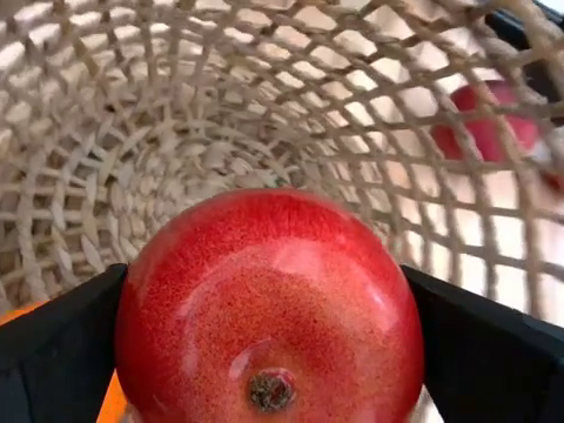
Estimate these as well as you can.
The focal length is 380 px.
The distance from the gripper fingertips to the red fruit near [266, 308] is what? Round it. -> 3 centimeters
